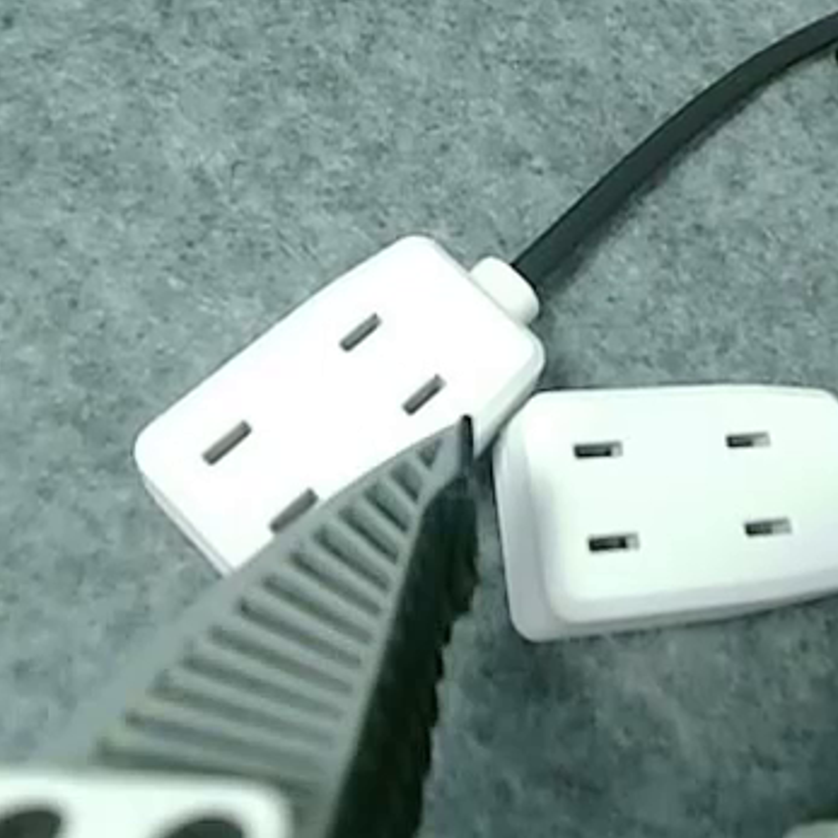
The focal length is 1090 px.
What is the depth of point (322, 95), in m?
0.18
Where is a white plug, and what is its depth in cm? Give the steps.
Location: (655, 505)
Edge pixels: (681, 387), (708, 619)
Size in the image = √((708 - 681)² + (619 - 387)²) = 234 px
Physical size ≈ 3.0 cm
Distance = focal length · physical size / size in the image = 1090 · 3.0 / 234 = 14.0 cm
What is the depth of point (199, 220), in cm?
16.8
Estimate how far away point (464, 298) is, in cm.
15.1
